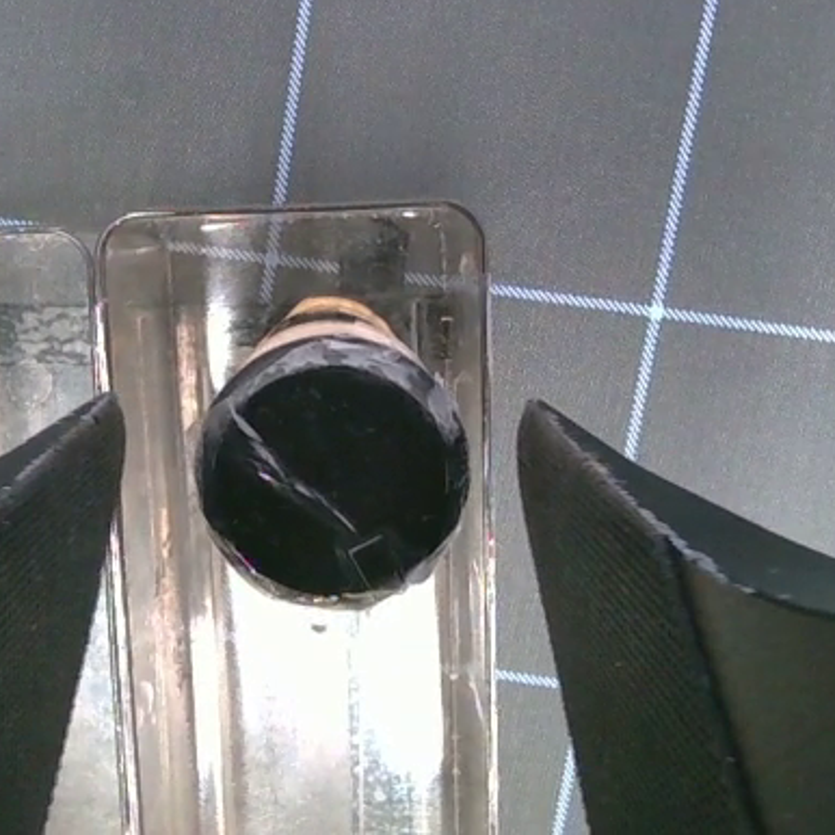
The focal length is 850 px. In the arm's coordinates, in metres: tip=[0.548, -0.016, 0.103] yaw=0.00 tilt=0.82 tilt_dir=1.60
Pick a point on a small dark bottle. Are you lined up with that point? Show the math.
Small dark bottle: at (334, 457)
Spot straight below the gripper: (318, 417)
Gap right in the picture ~ 0.004 m
Gap up in the picture ~ -0.001 m
Picture right, in the arm's axes = (cos(yaw), sin(yaw)) = (cos(0.00), sin(0.00)) = (1.000, 0.000)
Picture up, in the arm's axes = (-sin(yaw), cos(yaw)) = (0.000, 1.000)
Move = gap right * picture right + gap up * picture up = 0.004 * (1.000, 0.000) + (-0.001) * (0.000, 1.000) = (0.004, -0.001) m
Goal = tip + move = (0.548, -0.016) + (0.004, -0.001) = (0.552, -0.017) m
Length of the move = sqrt(0.004**2 + (-0.001)**2) = 0.004 m
Lined up (within 0.02 m)? 0.004 < 0.02, so yes
